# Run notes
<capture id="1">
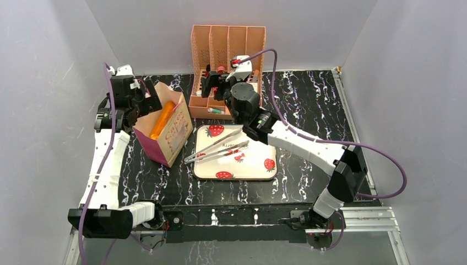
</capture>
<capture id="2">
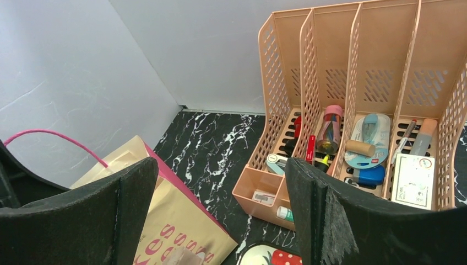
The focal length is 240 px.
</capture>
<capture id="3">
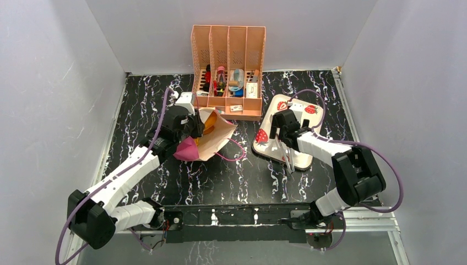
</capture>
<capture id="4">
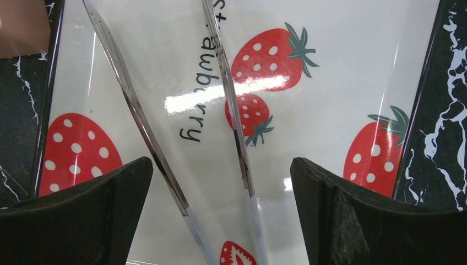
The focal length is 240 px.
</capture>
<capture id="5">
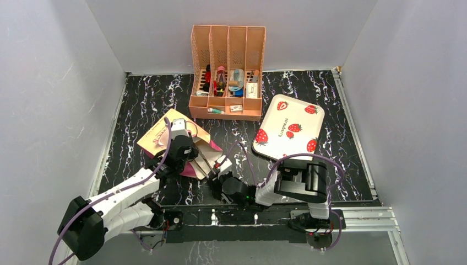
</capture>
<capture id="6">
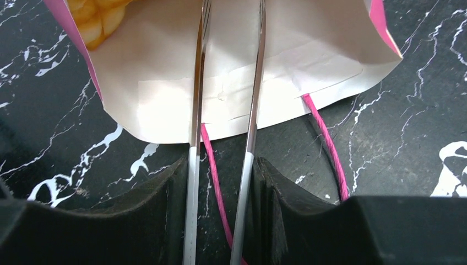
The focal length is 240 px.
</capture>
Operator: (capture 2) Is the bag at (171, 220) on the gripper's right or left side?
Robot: To reach the bag at (171, 220), the hand has to go left.
